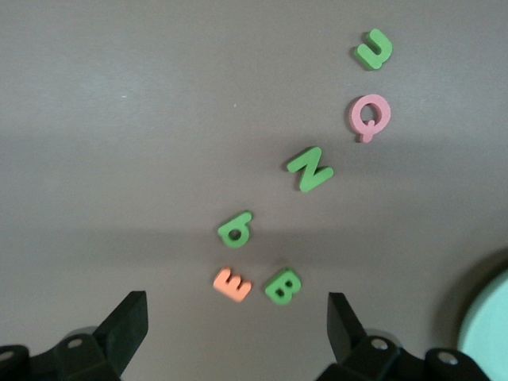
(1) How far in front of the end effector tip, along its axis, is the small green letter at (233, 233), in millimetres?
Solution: Approximately 114 mm.
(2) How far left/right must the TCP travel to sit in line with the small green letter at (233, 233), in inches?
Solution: 0.4 in left.
